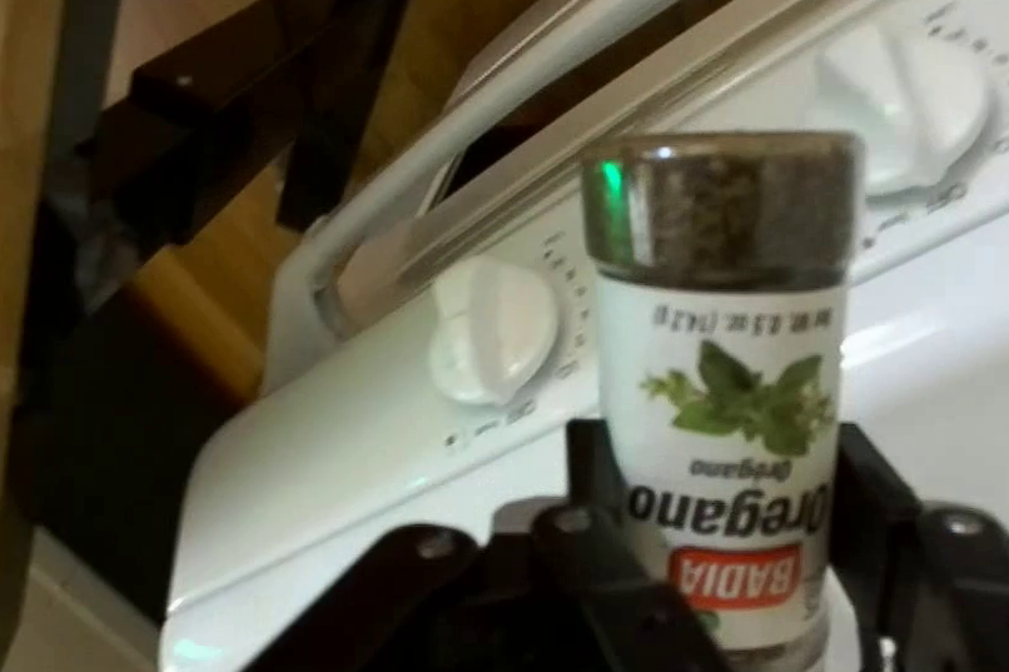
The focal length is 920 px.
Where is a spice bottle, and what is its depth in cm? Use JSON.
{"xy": [720, 210], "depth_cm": 12.7}
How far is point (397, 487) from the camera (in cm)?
30.7
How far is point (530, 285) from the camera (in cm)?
29.9
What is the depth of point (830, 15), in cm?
28.3
